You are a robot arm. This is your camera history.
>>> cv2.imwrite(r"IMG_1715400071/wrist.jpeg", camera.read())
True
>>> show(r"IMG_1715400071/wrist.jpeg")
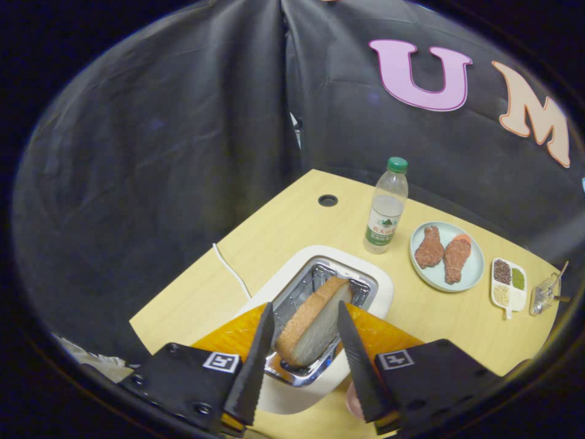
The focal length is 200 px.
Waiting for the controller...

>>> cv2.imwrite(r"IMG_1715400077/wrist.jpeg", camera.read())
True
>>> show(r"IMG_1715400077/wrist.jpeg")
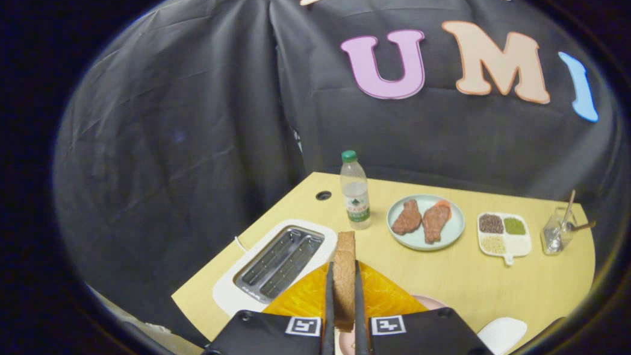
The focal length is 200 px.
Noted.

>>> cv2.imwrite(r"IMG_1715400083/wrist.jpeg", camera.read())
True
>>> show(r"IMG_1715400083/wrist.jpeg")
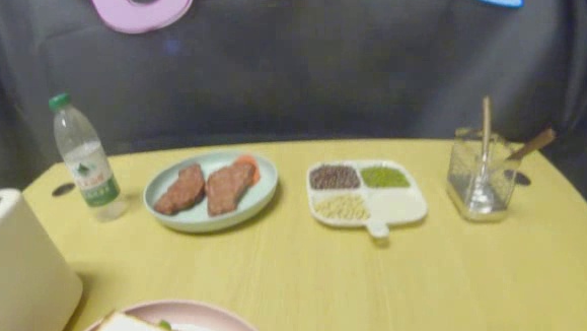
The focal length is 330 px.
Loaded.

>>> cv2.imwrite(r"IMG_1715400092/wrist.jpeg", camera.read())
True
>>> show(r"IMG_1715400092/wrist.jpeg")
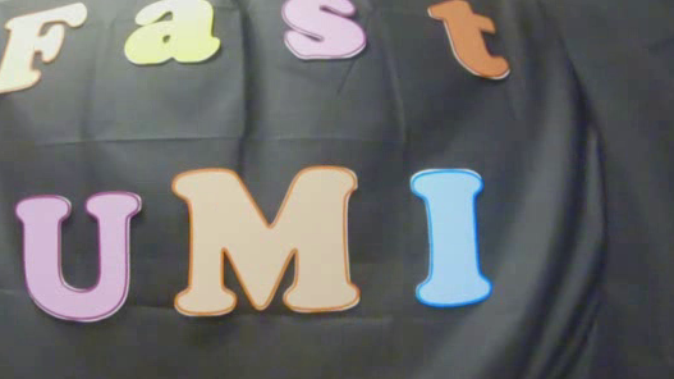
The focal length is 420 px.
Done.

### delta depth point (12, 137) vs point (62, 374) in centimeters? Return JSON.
{"result_cm": 14.0}

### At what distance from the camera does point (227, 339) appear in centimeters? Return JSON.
{"result_cm": 72.0}

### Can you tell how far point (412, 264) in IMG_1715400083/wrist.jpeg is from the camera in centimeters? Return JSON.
{"result_cm": 35.0}

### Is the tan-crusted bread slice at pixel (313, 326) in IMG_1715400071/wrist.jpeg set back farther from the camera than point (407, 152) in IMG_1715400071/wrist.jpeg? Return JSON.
{"result": false}

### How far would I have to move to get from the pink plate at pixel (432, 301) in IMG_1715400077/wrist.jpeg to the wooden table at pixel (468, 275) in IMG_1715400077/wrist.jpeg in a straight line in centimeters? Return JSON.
{"result_cm": 13.5}

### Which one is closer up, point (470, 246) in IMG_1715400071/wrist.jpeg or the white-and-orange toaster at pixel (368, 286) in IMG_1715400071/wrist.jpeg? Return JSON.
{"result": "white-and-orange toaster at pixel (368, 286) in IMG_1715400071/wrist.jpeg"}

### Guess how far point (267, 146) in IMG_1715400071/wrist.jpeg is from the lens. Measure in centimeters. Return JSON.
{"result_cm": 68.5}

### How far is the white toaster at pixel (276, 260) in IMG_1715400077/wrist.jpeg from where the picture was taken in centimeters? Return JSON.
{"result_cm": 27.1}

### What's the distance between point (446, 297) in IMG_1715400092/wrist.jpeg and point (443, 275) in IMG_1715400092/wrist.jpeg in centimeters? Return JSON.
{"result_cm": 5.0}

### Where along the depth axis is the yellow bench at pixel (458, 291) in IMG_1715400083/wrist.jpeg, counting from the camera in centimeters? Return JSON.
{"result_cm": 30.8}

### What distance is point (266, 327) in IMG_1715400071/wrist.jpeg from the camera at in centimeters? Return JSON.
{"result_cm": 10.6}

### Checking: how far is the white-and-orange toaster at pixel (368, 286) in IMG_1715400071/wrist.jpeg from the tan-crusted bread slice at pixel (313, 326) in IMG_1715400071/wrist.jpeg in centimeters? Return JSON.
{"result_cm": 9.1}

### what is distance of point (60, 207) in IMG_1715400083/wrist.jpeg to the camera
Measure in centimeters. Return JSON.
{"result_cm": 49.9}

